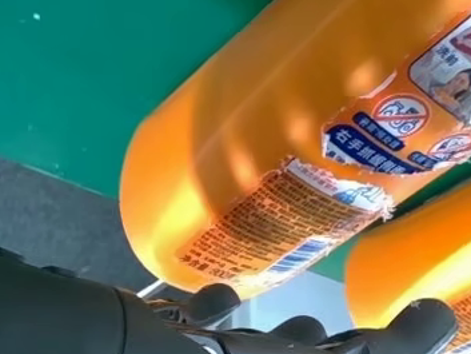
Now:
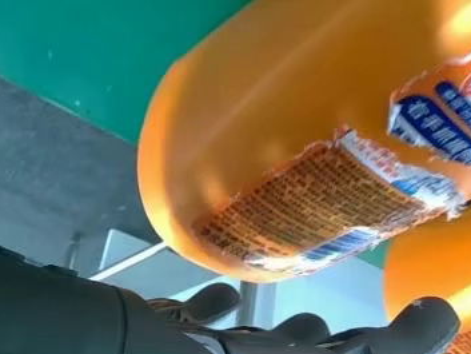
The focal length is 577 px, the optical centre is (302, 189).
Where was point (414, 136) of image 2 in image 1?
[343, 157]
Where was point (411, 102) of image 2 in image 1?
[337, 130]
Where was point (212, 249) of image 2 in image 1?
[194, 272]
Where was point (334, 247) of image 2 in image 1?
[295, 258]
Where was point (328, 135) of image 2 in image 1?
[277, 165]
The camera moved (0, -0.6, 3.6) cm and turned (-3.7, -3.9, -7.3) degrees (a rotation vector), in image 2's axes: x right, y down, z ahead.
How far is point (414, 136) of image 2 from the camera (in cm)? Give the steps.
In image 1: (343, 157)
Lens distortion: small
With the camera's turn undone = (343, 157) rotated by (3.7, 3.9, 7.3) degrees = (389, 127)
Disparity in x = 389 − 414 = -25 px
Pixels from centre = 389 − 302 = 87 px
Depth = (focal length × move right − pixels from centre × move ahead) ÷ disparity = (577 × 0 − 87 × 3.6) ÷ (-25) = (0 − 313.2) ÷ (-25) = -313.2 ÷ (-25) = 12.5 cm
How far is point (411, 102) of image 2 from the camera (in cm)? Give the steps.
In image 1: (337, 130)
Lens distortion: small
With the camera's turn undone = (337, 130) rotated by (3.7, 3.9, 7.3) degrees = (387, 99)
Disparity in x = 387 − 411 = -24 px
Pixels from centre = 387 − 302 = 85 px
Depth = (focal length × move right − pixels from centre × move ahead) ÷ disparity = (577 × 0 − 85 × 3.6) ÷ (-24) = (0 − 306) ÷ (-24) = -306 ÷ (-24) = 12.8 cm
